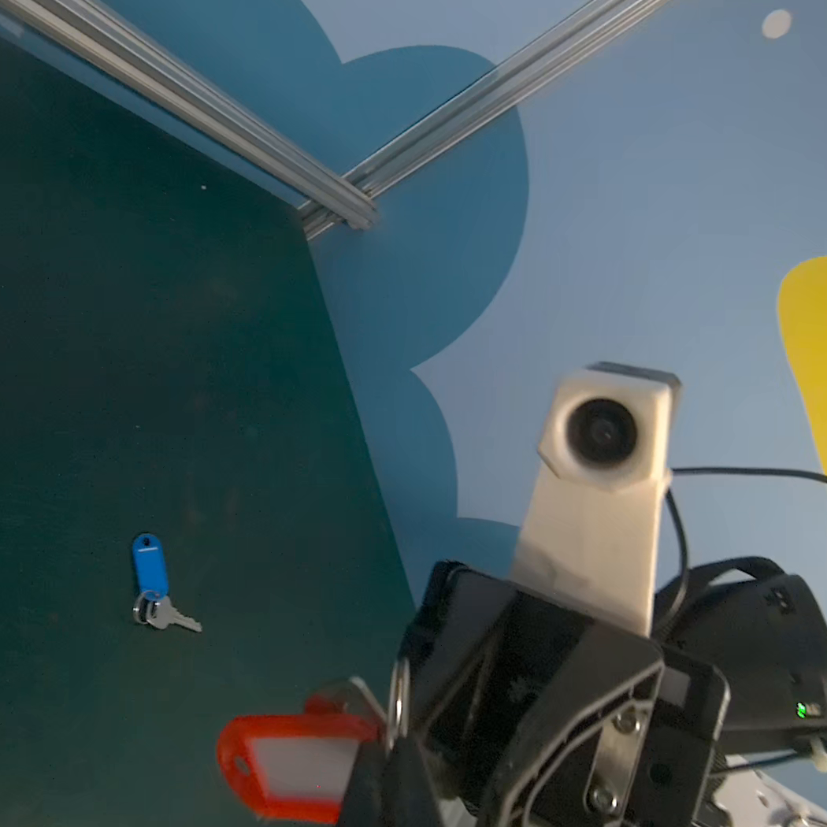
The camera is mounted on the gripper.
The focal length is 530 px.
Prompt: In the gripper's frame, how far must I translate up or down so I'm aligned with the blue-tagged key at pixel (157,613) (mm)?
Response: down by 185 millimeters

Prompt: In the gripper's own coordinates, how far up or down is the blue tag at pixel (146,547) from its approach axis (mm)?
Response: down by 148 millimeters

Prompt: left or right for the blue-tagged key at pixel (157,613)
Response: left

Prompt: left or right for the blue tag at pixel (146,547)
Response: left

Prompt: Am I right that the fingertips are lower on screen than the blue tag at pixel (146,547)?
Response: yes

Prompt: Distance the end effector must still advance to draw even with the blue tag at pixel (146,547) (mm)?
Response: 268 millimeters

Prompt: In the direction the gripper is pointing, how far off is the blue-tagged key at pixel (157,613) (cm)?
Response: 24 centimeters

